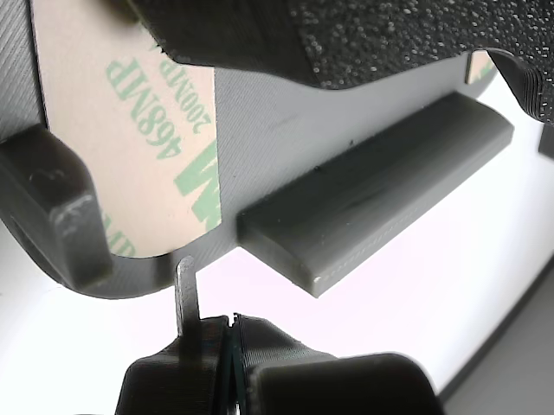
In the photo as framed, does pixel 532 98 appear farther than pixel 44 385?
No

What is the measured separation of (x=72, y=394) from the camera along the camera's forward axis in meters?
0.13

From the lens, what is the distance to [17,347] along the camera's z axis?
0.10 metres

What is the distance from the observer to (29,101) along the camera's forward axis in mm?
72

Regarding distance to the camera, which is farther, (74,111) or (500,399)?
(500,399)

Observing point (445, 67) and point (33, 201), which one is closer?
point (33, 201)

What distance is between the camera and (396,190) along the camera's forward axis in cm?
12.8

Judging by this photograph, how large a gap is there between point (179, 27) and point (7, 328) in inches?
2.74

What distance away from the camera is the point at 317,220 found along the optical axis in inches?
4.65

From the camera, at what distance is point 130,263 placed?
0.10 metres

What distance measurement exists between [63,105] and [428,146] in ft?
0.31

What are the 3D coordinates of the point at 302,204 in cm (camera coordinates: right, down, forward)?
(0.3, -0.3, 12.1)

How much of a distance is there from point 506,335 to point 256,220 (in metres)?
0.72

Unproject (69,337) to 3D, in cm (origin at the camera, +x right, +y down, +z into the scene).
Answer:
(-4.6, 2.5, 11.6)

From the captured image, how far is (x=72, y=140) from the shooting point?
0.08m

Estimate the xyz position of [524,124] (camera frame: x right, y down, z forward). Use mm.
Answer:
(167, -68, 384)

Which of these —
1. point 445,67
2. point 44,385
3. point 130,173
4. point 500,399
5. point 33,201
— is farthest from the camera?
point 500,399

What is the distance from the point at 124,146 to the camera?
8.7 cm

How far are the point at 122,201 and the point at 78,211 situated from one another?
0.03 m

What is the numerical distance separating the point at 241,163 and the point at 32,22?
55mm

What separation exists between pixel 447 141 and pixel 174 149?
0.252 feet

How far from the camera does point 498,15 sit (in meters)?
0.06

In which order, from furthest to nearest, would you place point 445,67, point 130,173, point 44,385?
point 445,67, point 44,385, point 130,173
